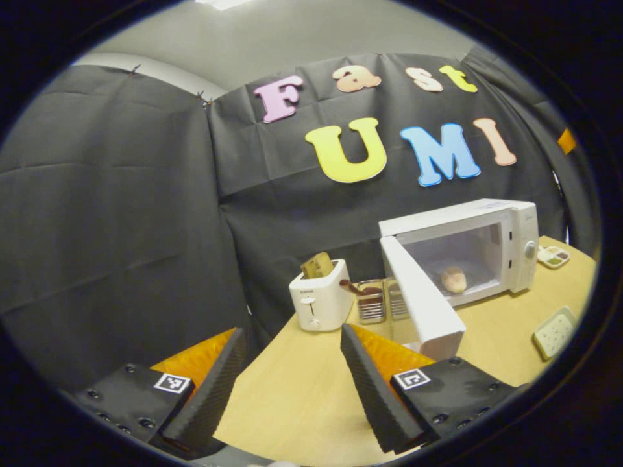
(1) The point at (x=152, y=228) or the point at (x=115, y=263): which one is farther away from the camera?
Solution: The point at (x=152, y=228).
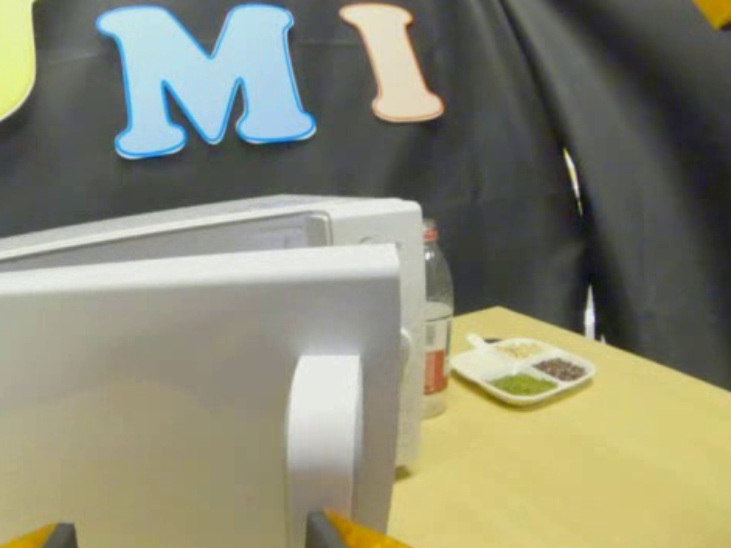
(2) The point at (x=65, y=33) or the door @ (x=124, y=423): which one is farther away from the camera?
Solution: The point at (x=65, y=33).
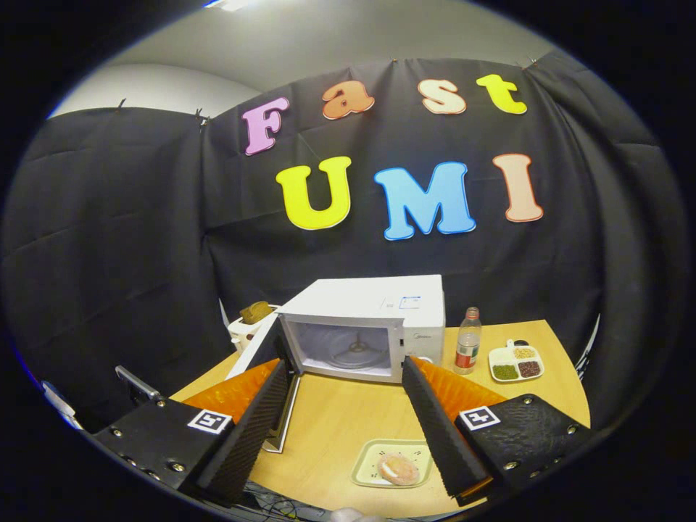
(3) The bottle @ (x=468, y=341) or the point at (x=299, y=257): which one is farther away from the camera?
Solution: The point at (x=299, y=257).
